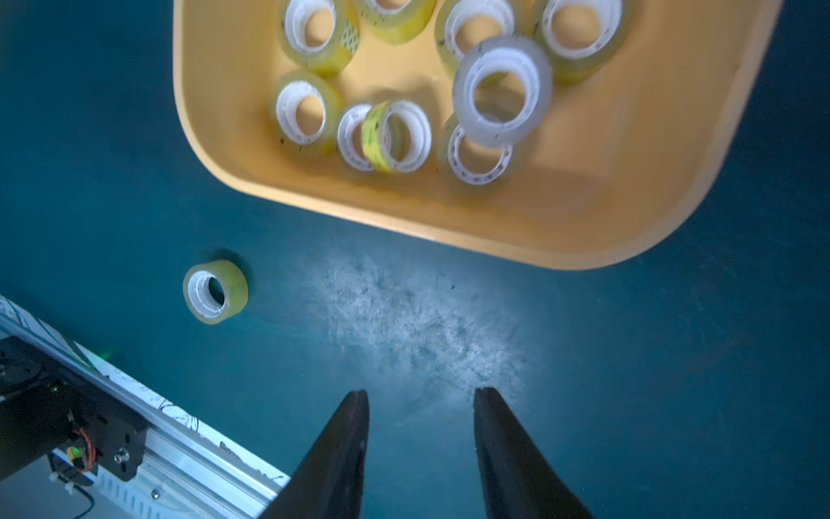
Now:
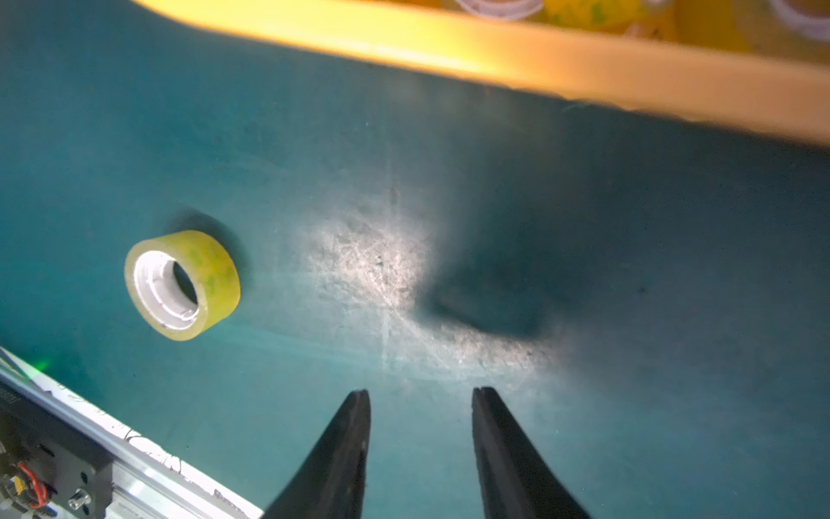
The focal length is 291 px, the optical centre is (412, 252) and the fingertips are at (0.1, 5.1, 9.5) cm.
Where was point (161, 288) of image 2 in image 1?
[201, 293]
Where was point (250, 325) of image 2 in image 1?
[252, 316]
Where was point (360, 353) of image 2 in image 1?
[317, 331]
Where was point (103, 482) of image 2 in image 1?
[138, 445]
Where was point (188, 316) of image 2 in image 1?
[217, 310]
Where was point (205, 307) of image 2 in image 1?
[228, 304]
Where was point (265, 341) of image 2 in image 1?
[261, 327]
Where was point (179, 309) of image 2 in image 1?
[212, 306]
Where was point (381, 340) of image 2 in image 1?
[328, 322]
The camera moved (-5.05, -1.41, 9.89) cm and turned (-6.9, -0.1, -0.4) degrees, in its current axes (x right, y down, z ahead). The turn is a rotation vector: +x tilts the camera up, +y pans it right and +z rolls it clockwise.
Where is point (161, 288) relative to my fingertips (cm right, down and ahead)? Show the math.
Same point in image 1: (201, 293)
Lens distortion: small
With the camera's turn undone = (201, 293) rotated by (6.9, 0.1, 0.4) degrees = (204, 256)
Shift in x = 204 - 161 = 43 px
Pixels from centre = 204 - 412 = -208 px
Depth = (focal length * move right - pixels from centre * move ahead) / shift = (291 * (-5.05) - (-208) * 9.89) / 43 = (-1469.55 - (-2057.12)) / 43 = 587.57 / 43 = 13.7 cm
Right of the camera = (x - centre x) * depth / focal length = (161 - 412) * 13.7 / 291 = -11.8 cm
Down from the camera = (y - centre y) * depth / focal length = (288 - 252) * 13.7 / 291 = 1.7 cm
From the fingertips = (right, down, depth) - fingertips = (-11.8, 1.7, 13.7) - (0.1, 5.1, 9.5) = (-11.9, -3.4, 4.2) cm
Would the fingertips close on that exact spot? no
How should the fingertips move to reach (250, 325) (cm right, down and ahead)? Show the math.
Same point in image 1: (252, 316)
Lens distortion: small
With the camera's turn undone = (252, 316) rotated by (6.9, 0.1, 0.4) degrees = (255, 279)
Shift in y = 279 - 325 = -46 px
Pixels from centre = 279 - 252 = 27 px
Depth = (focal length * move down - pixels from centre * move ahead) / shift = (291 * (-1.41) - 27 * 9.89) / (-46) = (-410.31 - 267.03) / (-46) = -677.34 / (-46) = 14.7 cm
Right of the camera: about -8.2 cm
Down from the camera: about 3.5 cm
From the fingertips = (right, down, depth) - fingertips = (-8.2, 3.5, 14.7) - (0.1, 5.1, 9.5) = (-8.3, -1.6, 5.2) cm
Would the fingertips close on that exact spot? no
